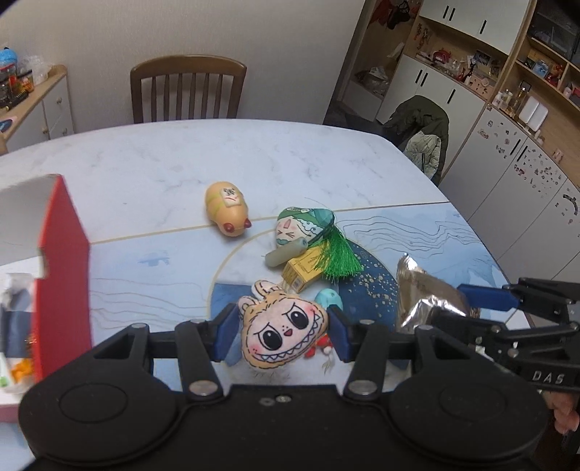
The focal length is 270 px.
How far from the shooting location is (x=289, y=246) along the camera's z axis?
0.286 m

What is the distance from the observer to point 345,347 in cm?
10.8

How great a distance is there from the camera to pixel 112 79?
76.1cm

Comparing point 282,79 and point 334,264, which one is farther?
point 282,79

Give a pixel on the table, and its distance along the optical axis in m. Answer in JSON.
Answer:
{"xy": [145, 174], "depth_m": 0.362}

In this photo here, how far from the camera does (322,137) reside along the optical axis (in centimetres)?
56.1

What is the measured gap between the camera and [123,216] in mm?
305

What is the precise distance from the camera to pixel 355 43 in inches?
90.34

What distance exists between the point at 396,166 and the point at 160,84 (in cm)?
89.3

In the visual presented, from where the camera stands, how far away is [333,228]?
0.316 m

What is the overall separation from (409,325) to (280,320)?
0.099 meters

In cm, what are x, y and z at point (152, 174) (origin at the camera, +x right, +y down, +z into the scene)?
(-20.1, -11.0, 36.5)

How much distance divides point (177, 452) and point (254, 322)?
0.097 metres

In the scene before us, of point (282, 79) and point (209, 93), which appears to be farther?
point (282, 79)

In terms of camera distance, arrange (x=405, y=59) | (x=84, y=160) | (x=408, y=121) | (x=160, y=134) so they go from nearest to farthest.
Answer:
(x=84, y=160) < (x=160, y=134) < (x=408, y=121) < (x=405, y=59)

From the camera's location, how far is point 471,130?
5.082 ft

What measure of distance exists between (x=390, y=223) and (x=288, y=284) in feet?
0.744

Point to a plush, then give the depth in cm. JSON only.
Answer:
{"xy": [285, 335], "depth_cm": 12.9}

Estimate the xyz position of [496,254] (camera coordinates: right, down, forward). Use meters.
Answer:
(1.571, 0.051, 1.558)
